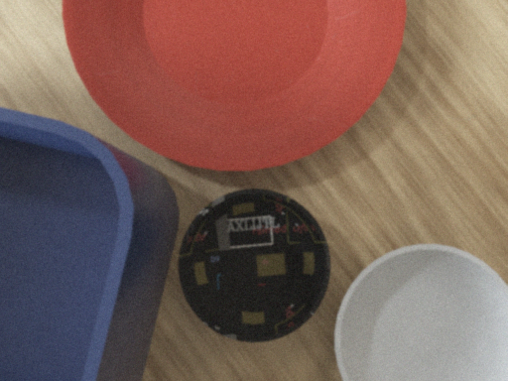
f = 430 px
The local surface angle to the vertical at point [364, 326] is 70 deg.
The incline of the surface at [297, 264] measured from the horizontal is 42 deg.
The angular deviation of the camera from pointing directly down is 4 deg.
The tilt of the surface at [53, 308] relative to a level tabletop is 0 deg.
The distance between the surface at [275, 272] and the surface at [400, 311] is 82 mm.
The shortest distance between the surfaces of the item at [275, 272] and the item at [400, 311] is 11 mm.
